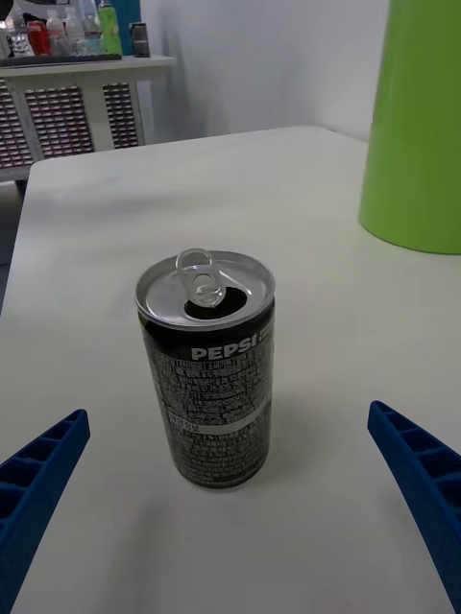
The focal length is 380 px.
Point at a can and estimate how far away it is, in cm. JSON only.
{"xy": [208, 338], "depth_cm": 12.3}
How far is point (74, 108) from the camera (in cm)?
264.3
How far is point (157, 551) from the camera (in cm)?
15.9
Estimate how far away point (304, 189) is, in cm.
51.2
